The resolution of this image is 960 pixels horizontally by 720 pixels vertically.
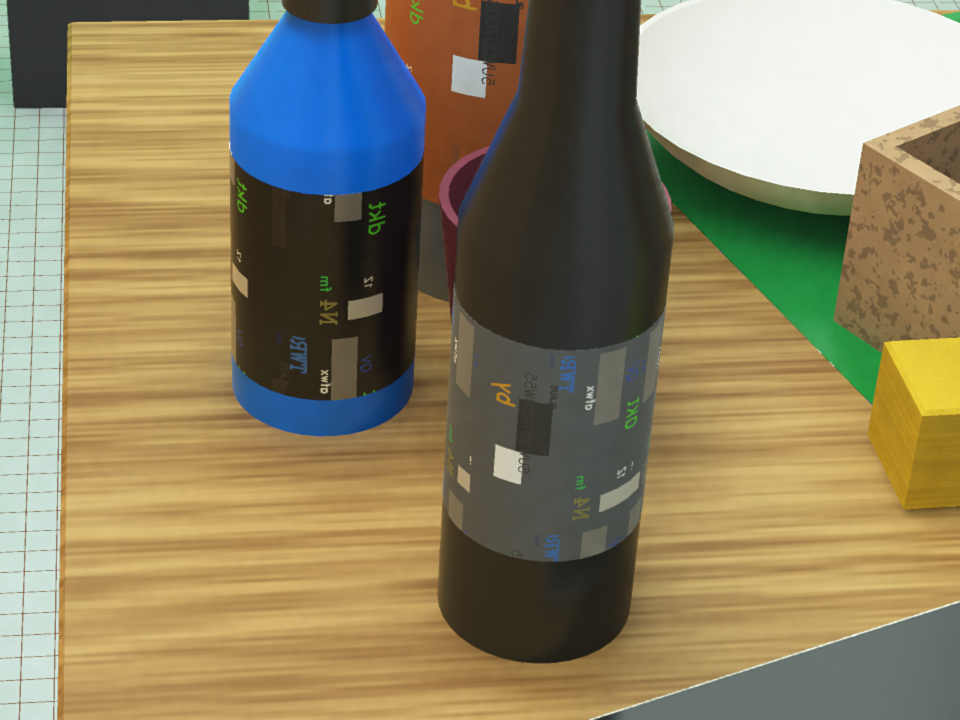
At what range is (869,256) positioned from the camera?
853mm

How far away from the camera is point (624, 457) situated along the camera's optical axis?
0.69 meters

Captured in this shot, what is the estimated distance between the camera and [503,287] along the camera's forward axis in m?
0.65

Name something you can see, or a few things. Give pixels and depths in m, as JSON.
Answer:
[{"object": "bowl", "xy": [791, 89], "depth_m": 1.012}]

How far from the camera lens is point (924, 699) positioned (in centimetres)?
70.6

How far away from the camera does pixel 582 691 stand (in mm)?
714

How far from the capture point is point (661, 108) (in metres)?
0.97

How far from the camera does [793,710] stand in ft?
2.30

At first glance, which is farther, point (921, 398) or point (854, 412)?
point (854, 412)

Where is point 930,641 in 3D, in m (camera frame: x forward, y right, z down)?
(0.727, 0.136, 0.085)

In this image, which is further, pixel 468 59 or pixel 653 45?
pixel 653 45

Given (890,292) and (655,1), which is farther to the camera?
(655,1)

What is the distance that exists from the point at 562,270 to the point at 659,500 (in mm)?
167

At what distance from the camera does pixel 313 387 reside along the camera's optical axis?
796mm

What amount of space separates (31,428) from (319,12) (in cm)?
157.4

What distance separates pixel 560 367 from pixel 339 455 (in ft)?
0.52

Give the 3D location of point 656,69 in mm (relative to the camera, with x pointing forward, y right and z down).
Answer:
(986, 72, -119)

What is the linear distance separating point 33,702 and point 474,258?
138.7 cm
